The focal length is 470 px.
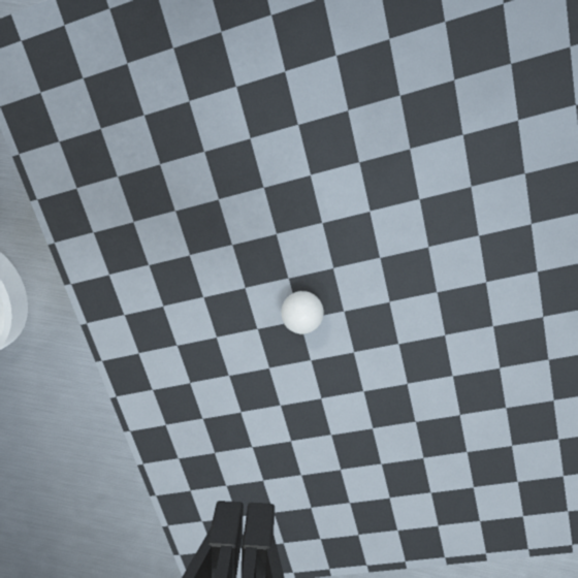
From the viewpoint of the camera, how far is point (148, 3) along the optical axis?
10.74 inches

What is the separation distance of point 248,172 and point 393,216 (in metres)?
0.094

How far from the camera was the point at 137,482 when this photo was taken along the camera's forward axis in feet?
1.242

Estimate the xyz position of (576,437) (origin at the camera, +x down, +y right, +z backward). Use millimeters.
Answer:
(100, 194, -320)

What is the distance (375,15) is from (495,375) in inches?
9.15

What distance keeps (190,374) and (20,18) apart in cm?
24.9

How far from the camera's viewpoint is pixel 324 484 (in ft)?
1.170

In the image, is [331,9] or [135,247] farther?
[135,247]

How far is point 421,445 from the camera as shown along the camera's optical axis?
0.336 metres

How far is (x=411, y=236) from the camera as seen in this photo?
0.964 feet

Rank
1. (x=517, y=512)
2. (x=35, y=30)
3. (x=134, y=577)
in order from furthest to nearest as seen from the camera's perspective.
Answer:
(x=134, y=577), (x=517, y=512), (x=35, y=30)

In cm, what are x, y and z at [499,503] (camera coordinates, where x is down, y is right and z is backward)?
(15.5, 15.2, -34.3)

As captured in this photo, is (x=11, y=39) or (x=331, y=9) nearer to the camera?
(x=331, y=9)

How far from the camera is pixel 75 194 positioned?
313 millimetres

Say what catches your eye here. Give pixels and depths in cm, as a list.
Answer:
- ball (301,312): 29.0 cm

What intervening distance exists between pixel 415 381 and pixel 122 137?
9.81 inches

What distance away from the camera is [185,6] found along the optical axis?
0.889 feet

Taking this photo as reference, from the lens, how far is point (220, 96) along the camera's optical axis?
0.283 meters
